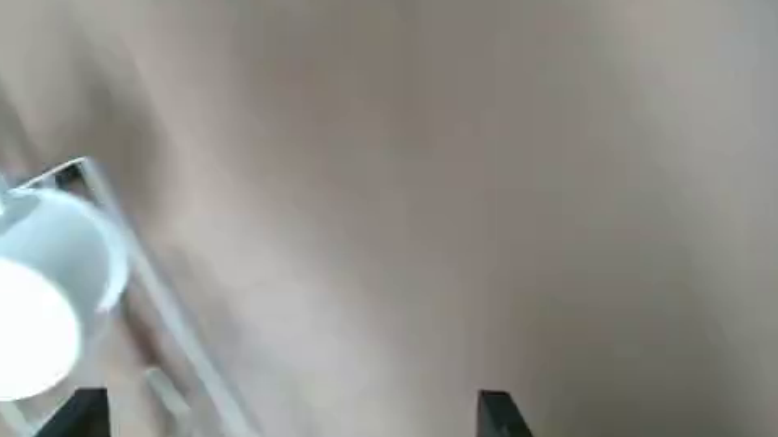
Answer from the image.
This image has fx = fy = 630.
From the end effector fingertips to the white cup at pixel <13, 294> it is 14.8 centimetres.
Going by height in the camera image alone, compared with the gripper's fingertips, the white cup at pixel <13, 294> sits higher.
